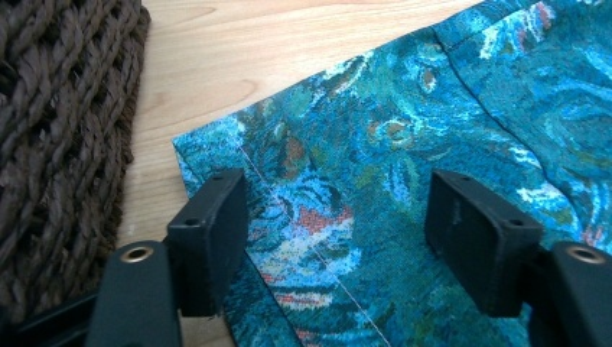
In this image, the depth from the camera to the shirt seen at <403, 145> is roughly 11.8cm.
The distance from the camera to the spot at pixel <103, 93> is 10.9cm.
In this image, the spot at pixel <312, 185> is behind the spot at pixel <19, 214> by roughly 4.6cm.
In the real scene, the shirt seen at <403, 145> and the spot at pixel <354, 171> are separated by 2.2cm, point to point.
